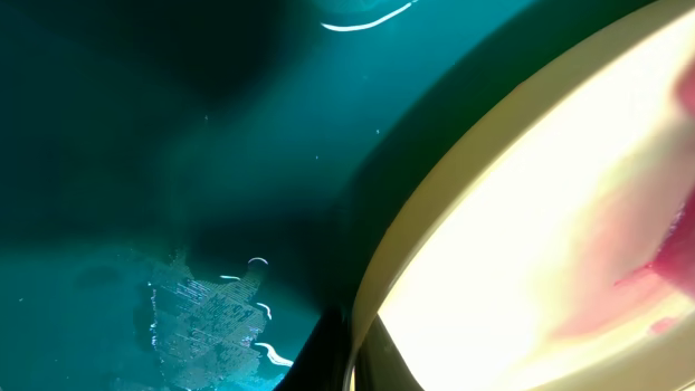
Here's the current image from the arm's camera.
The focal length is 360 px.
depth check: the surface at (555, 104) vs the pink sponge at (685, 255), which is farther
pink sponge at (685, 255)
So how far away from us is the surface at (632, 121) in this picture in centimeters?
8.4
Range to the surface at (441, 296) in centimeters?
10.0
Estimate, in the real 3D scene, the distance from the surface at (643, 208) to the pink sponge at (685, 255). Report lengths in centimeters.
3.9
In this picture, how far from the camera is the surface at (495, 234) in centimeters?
9.3
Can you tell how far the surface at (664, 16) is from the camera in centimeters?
7.2
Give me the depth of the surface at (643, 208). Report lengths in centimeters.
10.5
